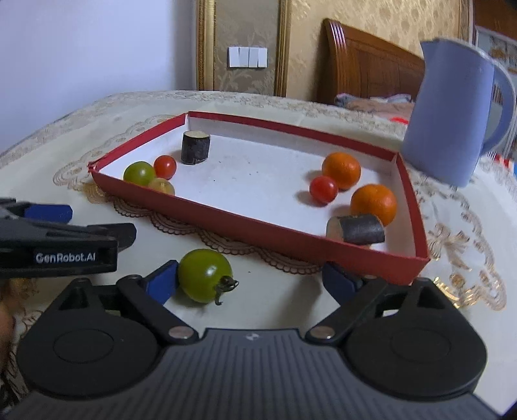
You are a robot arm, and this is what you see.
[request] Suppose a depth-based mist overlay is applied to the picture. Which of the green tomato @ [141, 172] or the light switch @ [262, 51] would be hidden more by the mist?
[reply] the light switch
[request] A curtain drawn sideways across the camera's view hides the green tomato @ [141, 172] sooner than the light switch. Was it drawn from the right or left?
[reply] left
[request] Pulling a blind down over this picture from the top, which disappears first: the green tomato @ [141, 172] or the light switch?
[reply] the light switch
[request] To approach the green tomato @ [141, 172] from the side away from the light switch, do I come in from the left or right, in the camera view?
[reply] left
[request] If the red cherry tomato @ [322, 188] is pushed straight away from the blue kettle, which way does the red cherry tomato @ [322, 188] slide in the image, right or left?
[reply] left
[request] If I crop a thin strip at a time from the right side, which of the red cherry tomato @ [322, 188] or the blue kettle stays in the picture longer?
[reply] the red cherry tomato
